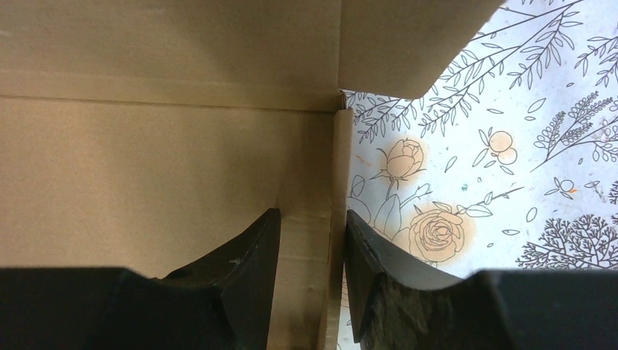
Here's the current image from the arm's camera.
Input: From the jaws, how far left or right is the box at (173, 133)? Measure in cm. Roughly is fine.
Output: 7 centimetres left.
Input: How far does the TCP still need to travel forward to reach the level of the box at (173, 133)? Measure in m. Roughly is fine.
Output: About 0.03 metres.
